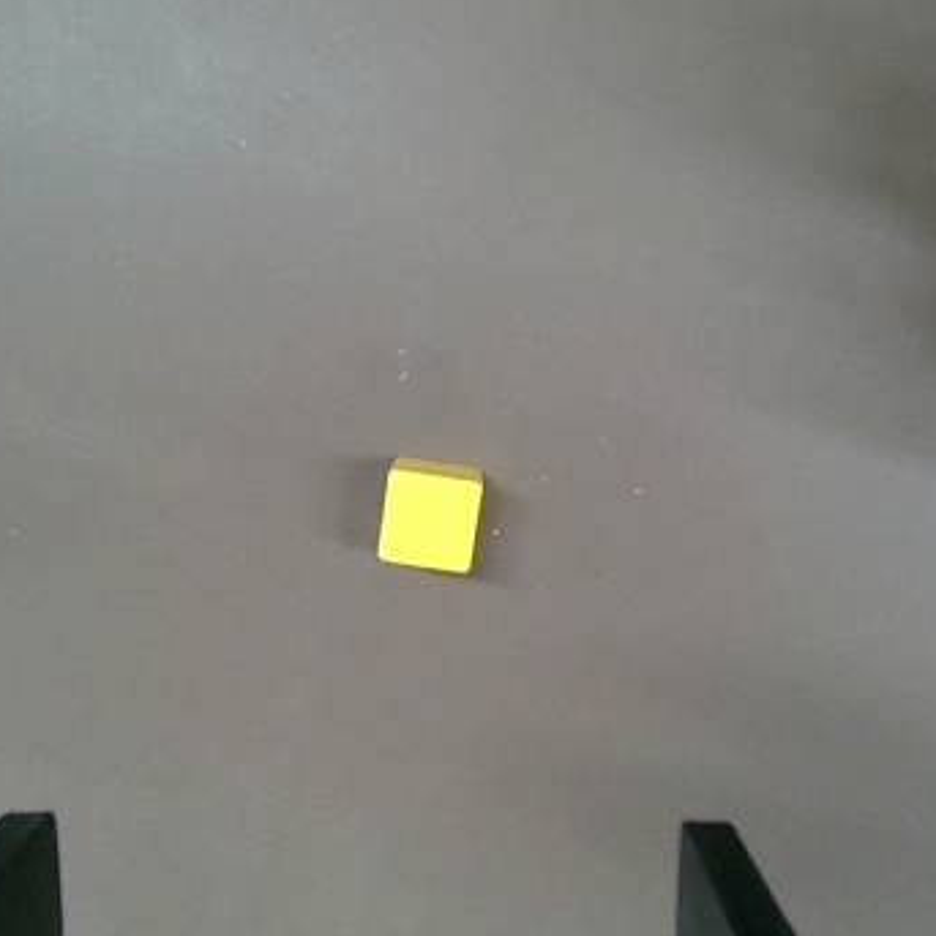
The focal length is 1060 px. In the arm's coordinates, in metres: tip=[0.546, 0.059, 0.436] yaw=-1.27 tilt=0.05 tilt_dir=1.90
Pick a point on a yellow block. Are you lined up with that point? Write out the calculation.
Yellow block: at (427, 514)
Spot straight below the gripper: (462, 489)
Gap right in the image ≈ -0.018 m
Gap up in the image ≈ -0.014 m
Image right, in the arm's axes = (cos(yaw), sin(yaw)) = (cos(-1.27), sin(-1.27)) = (0.296, -0.955)
Image up, in the arm's axes = (-sin(yaw), cos(yaw)) = (0.955, 0.296)
Move = gap right × image right + gap up × image up = -0.018 × (0.296, -0.955) + (-0.014) × (0.955, 0.296) = (-0.019, 0.013) m
New position = tip + move = (0.546, 0.059) + (-0.019, 0.013) = (0.527, 0.072) m
Distance to move = √((-0.019)² + 0.013²) = 0.023 m
Lined up (within 0.02 m)? 0.023 ≥ 0.02, so no
